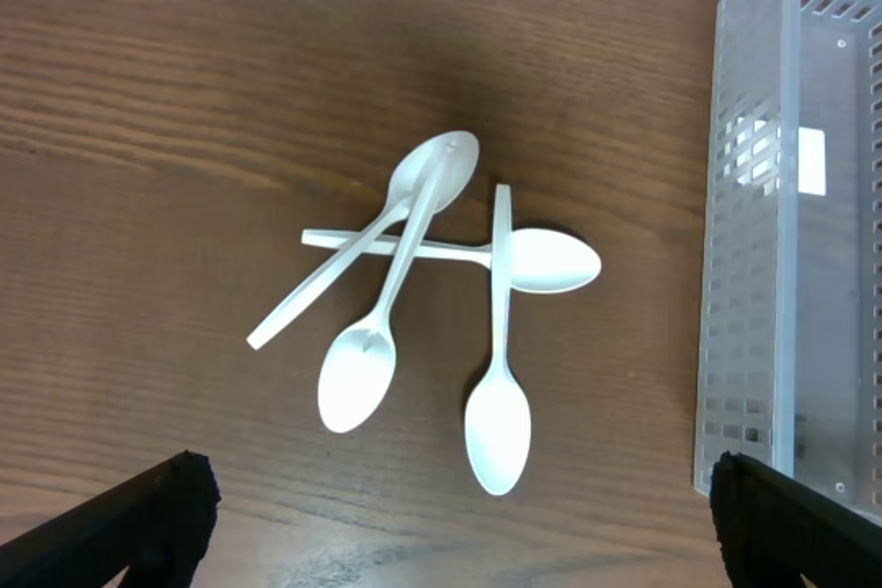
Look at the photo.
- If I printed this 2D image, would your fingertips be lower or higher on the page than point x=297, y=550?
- higher
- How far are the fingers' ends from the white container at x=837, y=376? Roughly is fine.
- 32 centimetres
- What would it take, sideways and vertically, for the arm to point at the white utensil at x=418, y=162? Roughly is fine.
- 2 centimetres left; 1 centimetre up
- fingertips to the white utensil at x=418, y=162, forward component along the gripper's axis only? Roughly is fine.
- 23 centimetres
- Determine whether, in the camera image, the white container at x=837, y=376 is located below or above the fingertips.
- above
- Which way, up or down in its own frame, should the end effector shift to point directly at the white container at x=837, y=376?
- down
